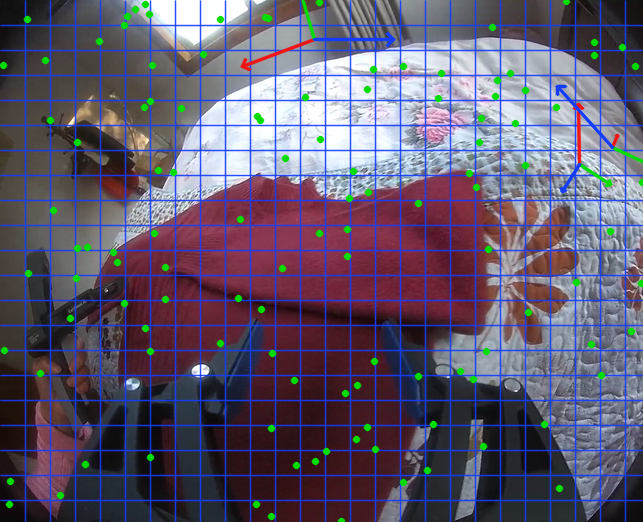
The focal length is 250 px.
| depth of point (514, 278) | 17.1 centimetres. |
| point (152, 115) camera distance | 179.3 centimetres. |
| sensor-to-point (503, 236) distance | 17.3 centimetres. |
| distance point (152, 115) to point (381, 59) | 248.2 centimetres. |
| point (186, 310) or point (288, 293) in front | Point (288, 293). |
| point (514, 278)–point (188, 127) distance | 274.9 centimetres. |
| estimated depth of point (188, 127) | 196.6 centimetres. |
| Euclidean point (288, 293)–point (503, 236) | 19.4 centimetres. |
